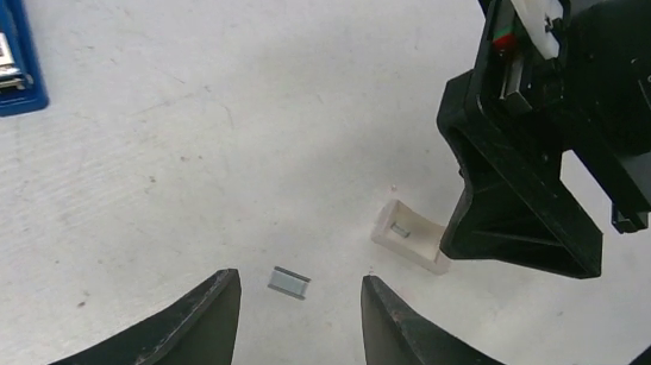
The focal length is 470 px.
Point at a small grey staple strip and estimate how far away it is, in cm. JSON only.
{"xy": [290, 283], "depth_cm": 29.3}
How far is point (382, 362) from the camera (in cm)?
10.4
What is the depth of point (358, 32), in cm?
37.0
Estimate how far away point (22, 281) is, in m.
0.257
